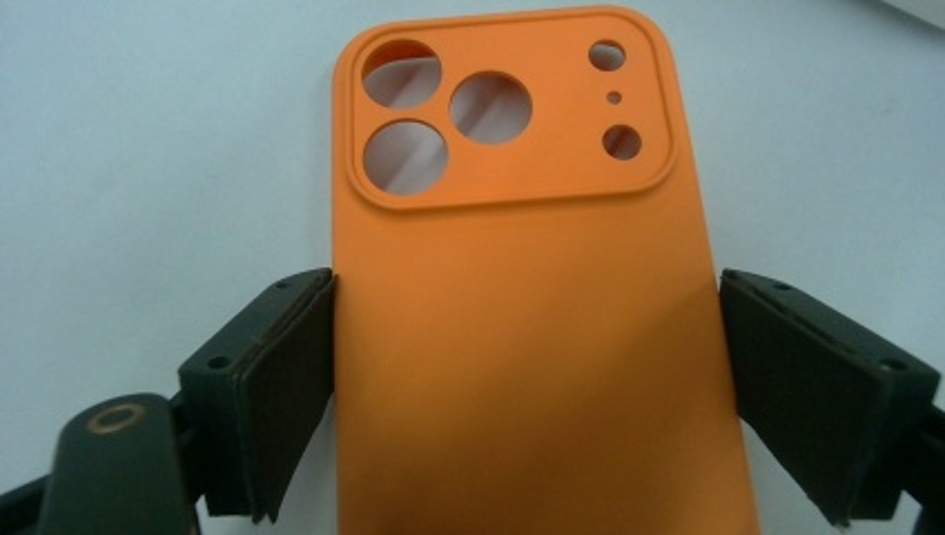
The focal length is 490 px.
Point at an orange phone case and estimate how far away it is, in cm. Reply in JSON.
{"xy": [536, 395], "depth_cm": 8.2}
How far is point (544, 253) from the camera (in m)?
0.09
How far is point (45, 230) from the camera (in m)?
0.11
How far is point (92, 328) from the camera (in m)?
0.10
